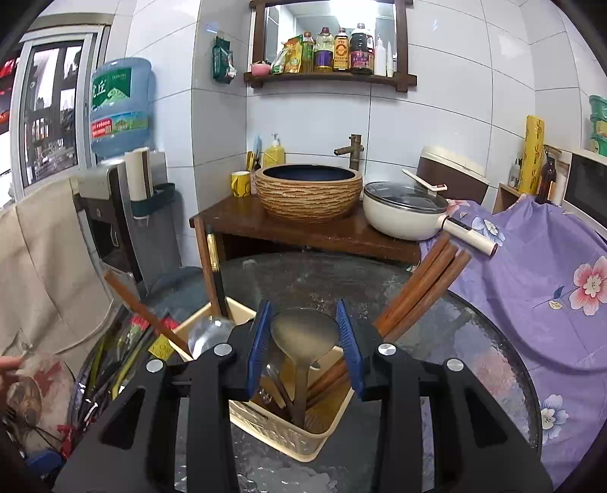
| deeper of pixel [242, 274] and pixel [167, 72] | pixel [167, 72] |
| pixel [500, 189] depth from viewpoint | 32.1 in |
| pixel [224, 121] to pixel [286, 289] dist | 31.7 in |
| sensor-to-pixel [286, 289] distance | 18.7 in |
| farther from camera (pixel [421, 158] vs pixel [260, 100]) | pixel [260, 100] |
